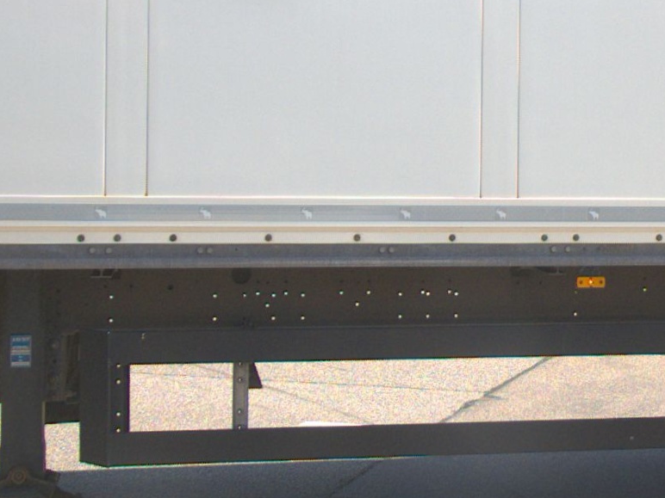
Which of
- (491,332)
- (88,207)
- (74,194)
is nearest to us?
(88,207)

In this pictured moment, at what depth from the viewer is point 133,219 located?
14.8ft

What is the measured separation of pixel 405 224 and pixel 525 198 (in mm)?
497

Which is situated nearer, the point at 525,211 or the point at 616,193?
the point at 525,211

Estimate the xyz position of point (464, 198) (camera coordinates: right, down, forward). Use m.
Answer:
(0.47, -0.17, 4.93)

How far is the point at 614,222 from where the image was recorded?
4.72m

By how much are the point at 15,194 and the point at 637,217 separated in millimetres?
2081

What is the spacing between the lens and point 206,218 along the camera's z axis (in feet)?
14.8

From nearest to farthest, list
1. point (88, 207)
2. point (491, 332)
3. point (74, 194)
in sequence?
point (88, 207), point (74, 194), point (491, 332)

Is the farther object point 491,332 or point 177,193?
point 491,332

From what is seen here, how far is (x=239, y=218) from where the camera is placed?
4544 mm

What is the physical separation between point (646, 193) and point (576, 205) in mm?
498

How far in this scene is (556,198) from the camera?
4.94 meters

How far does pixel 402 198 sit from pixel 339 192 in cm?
23

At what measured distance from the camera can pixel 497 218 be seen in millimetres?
4613

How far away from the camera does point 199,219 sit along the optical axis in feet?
14.9

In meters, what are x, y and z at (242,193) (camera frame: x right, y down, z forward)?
(-0.31, -0.19, 4.86)

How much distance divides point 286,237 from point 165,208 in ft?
1.71

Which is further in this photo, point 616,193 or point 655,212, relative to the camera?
point 616,193

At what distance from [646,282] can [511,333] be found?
242 centimetres

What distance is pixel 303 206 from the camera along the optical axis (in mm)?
4561

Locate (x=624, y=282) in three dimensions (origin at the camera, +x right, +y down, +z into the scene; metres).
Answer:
(1.01, 0.11, 4.74)

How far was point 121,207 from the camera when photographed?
14.8 ft
